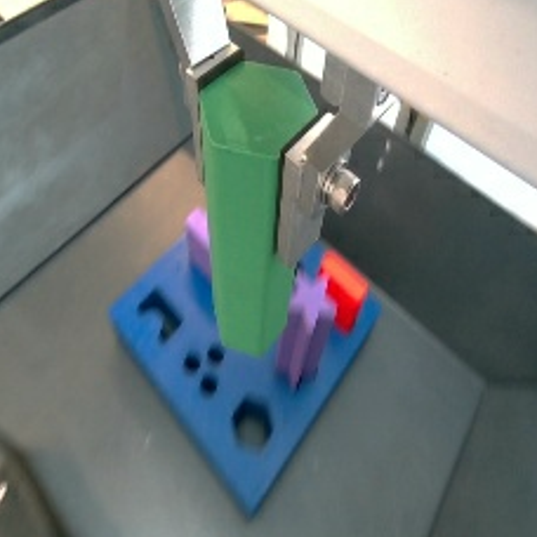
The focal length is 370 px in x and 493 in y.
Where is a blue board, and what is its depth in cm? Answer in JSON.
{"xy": [297, 432], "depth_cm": 37.0}
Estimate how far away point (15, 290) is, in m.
0.491
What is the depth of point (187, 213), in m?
0.552
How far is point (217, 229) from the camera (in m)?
0.140
